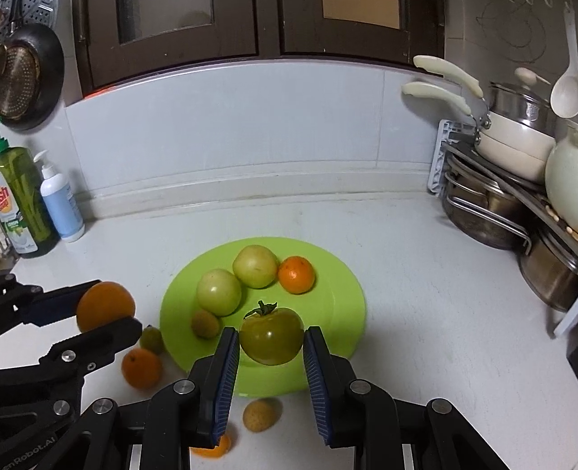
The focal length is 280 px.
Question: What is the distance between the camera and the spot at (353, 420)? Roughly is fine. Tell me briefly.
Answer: Approximately 64 millimetres.

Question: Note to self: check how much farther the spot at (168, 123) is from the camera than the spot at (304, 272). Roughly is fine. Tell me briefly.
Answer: Just about 124 millimetres.

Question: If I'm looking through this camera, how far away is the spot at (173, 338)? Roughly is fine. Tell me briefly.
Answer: Its depth is about 241 millimetres.

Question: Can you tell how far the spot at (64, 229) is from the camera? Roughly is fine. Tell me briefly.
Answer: Estimated at 388 millimetres.

